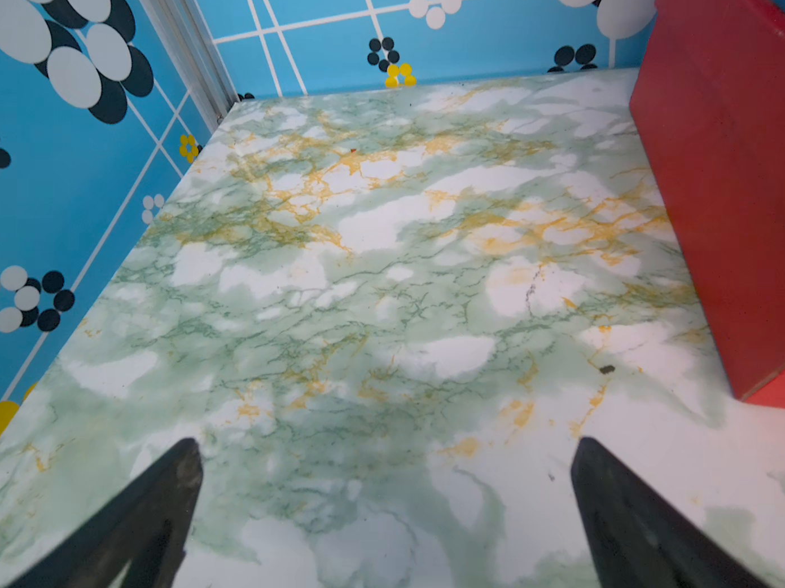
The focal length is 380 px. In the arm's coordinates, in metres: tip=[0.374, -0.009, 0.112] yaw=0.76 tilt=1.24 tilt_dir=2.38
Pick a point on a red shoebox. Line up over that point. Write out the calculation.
Red shoebox: at (772, 143)
Going straight down, the gripper lands at: (413, 536)
Error right in the picture: about 0.168 m
Error up in the picture: about 0.110 m
Picture right, in the arm's axes = (cos(yaw), sin(yaw)) = (cos(0.76), sin(0.76)) = (0.725, 0.689)
Picture up, in the arm's axes = (-sin(yaw), cos(yaw)) = (-0.689, 0.725)
Move = error right * picture right + error up * picture up = 0.168 * (0.725, 0.689) + 0.110 * (-0.689, 0.725) = (0.046, 0.196) m
New position = tip + move = (0.374, -0.009) + (0.046, 0.196) = (0.420, 0.187) m
Distance to move = sqrt(0.046^2 + 0.196^2) = 0.201 m
Already lined up (within 0.02 m)? 0.201 >= 0.02, so no
